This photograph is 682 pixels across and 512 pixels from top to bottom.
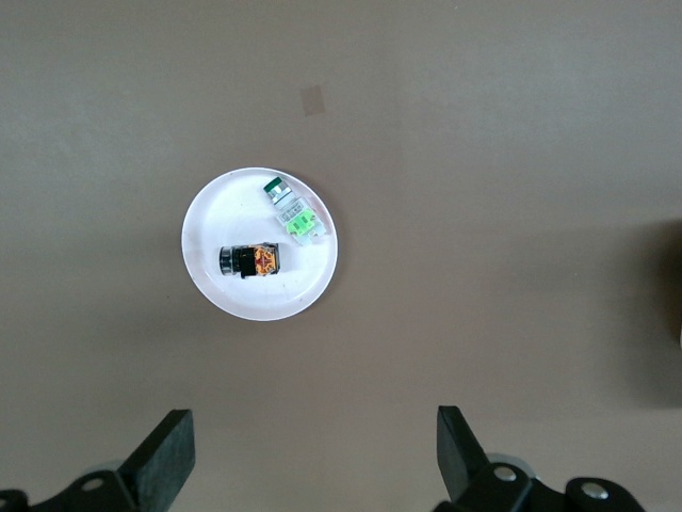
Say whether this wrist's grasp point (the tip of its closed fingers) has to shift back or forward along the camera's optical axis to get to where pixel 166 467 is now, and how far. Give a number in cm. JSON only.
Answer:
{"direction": "back", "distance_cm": 3.7}

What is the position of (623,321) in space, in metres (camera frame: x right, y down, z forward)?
(0.357, 0.078, 0.522)

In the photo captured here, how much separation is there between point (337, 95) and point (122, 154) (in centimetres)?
26.3

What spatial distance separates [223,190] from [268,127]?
0.091m

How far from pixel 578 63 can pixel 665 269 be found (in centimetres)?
27.3

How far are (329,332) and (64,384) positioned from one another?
372mm

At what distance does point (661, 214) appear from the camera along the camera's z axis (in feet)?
1.608

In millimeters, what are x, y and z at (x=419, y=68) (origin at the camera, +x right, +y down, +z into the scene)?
(83, -213, 457)

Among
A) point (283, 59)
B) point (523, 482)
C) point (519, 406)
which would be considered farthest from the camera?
point (519, 406)

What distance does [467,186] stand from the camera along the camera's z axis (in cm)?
48.6

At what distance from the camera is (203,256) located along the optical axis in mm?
509

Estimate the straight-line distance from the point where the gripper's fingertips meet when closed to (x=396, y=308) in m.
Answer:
0.368

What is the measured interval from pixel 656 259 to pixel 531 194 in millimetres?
181

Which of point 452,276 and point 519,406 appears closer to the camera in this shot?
point 452,276

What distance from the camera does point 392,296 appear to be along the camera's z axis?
520mm

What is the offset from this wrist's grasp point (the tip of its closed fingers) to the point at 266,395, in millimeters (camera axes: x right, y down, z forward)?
(-94, 119, 392)

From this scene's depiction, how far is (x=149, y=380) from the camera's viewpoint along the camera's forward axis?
21.84 inches

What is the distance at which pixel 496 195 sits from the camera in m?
0.489

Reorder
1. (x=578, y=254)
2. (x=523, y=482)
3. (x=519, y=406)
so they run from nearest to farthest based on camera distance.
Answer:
(x=523, y=482), (x=578, y=254), (x=519, y=406)

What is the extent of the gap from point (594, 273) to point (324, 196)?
346 millimetres

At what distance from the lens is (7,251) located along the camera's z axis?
1.692 feet

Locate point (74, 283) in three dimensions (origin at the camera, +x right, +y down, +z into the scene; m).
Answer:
(-0.346, 0.029, 0.524)

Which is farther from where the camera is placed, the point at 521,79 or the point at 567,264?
the point at 567,264

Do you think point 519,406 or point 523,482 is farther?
point 519,406

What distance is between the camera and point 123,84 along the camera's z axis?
1.533ft

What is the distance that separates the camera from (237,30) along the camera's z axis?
452mm

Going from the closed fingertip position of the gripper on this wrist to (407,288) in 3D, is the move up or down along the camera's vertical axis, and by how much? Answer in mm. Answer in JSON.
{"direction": "up", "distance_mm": 27}
